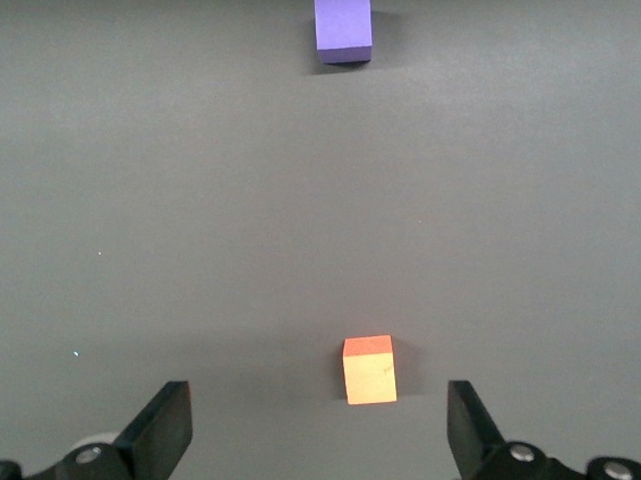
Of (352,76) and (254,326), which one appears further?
(254,326)

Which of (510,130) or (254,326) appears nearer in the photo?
(510,130)

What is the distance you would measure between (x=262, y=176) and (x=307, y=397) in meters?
0.31

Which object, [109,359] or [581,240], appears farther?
[109,359]

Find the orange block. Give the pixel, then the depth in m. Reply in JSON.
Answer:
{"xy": [369, 369], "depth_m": 0.529}

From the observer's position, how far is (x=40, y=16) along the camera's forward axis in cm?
57.2

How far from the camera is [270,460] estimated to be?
24.63 inches

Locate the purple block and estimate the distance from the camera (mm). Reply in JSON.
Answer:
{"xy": [343, 25], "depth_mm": 481}

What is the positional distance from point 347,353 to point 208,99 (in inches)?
14.41

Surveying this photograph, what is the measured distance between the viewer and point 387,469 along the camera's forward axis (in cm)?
60.9

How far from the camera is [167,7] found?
0.55m

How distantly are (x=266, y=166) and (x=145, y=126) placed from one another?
0.17 meters

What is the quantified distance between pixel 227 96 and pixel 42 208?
298mm

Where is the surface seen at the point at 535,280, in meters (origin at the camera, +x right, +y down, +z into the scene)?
(0.277, 0.052, 0.552)

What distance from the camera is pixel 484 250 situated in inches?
21.82

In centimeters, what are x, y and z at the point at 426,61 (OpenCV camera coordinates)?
(13.0, -21.9, 53.1)

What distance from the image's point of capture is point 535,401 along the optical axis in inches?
22.59

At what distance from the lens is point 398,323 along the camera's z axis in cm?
57.9

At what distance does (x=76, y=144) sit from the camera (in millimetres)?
591
